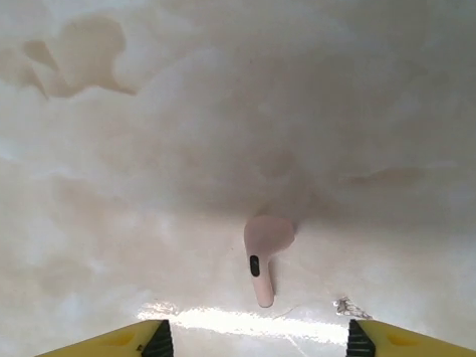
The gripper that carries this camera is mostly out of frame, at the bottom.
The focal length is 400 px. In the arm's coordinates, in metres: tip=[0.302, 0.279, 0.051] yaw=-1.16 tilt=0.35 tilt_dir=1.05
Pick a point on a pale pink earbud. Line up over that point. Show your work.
Pale pink earbud: at (263, 251)
Going straight down, the gripper lands at: (287, 271)
Error right in the image ≈ -0.008 m
Error up in the image ≈ 0.008 m
Image right, in the arm's axes = (cos(yaw), sin(yaw)) = (cos(-1.16), sin(-1.16)) = (0.399, -0.917)
Image up, in the arm's axes = (-sin(yaw), cos(yaw)) = (0.917, 0.399)
Move = error right × image right + error up × image up = -0.008 × (0.399, -0.917) + 0.008 × (0.917, 0.399) = (0.004, 0.011) m
Target = tip + move = (0.302, 0.279) + (0.004, 0.011) = (0.306, 0.290) m
Distance to move = √(0.004² + 0.011²) = 0.012 m
Already lined up (within 0.02 m)? 0.012 < 0.02, so yes
